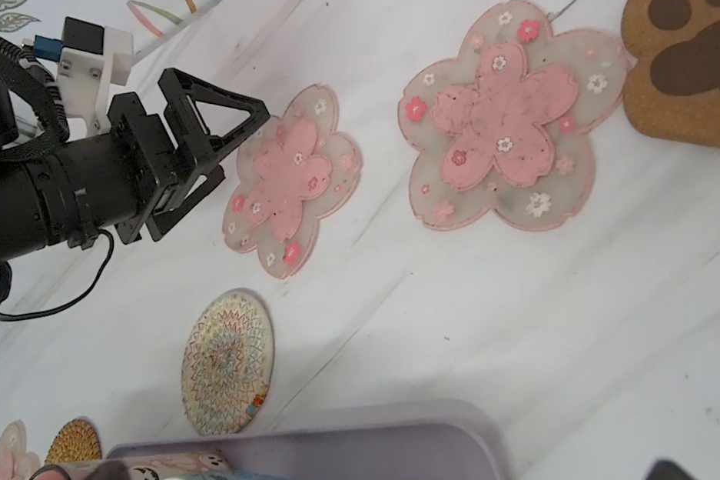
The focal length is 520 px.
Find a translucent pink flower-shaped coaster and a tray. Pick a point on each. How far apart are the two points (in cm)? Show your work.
Translucent pink flower-shaped coaster: at (500, 111), depth: about 33.5 cm
Tray: at (346, 460), depth: about 32.1 cm
Offset in the image plane: about 22.8 cm
Depth offset = 33.5 - 32.1 = 1.4 cm
Total distance = sqrt(offset in the image plane^2 + depth offset^2) = sqrt(22.8^2 + 1.4^2) = 22.8 cm
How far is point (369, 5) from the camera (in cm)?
44.0
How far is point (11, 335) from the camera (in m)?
0.66
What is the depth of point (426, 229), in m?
0.34
